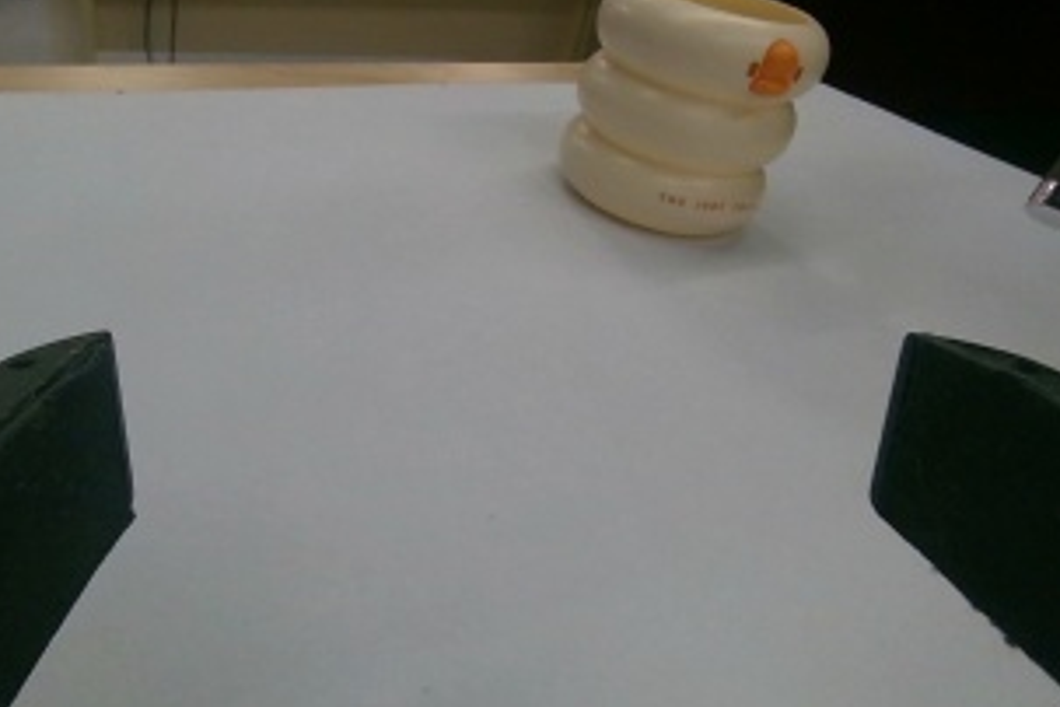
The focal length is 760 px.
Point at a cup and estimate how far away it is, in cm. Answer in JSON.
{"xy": [715, 54], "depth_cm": 31.1}
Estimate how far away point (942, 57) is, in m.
0.69
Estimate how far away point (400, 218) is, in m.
0.33
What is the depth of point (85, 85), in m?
0.43
